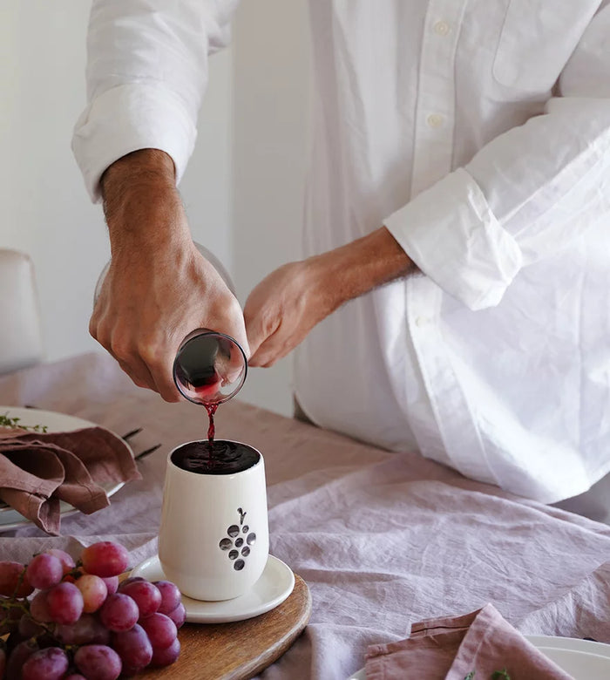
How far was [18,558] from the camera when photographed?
82 centimetres

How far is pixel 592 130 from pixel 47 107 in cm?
166

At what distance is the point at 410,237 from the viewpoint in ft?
3.33

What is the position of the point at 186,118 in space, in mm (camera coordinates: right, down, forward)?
(-144, -271, 1090)

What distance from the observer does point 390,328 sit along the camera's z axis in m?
1.11

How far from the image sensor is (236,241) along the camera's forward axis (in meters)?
2.81

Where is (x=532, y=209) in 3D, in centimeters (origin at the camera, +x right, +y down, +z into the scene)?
(26, -15, 102)

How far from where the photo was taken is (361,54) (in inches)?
44.4

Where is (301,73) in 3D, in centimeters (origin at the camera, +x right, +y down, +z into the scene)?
(-1, -73, 246)

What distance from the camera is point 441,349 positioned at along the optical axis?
1113mm

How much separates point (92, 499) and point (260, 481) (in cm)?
25

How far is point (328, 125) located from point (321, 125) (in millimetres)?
18

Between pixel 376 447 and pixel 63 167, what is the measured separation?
4.84ft

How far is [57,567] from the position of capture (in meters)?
0.57

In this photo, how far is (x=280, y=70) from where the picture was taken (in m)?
2.53

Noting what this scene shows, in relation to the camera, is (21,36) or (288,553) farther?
(21,36)

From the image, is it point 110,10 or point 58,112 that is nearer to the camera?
point 110,10

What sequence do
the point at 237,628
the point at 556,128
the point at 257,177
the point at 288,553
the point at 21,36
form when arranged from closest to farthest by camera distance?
1. the point at 237,628
2. the point at 288,553
3. the point at 556,128
4. the point at 21,36
5. the point at 257,177

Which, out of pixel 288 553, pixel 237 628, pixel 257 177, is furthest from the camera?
pixel 257 177

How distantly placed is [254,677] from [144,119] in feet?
2.05

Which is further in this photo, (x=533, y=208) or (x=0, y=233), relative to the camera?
(x=0, y=233)

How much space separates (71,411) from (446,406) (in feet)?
1.70

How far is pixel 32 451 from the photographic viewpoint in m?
0.91
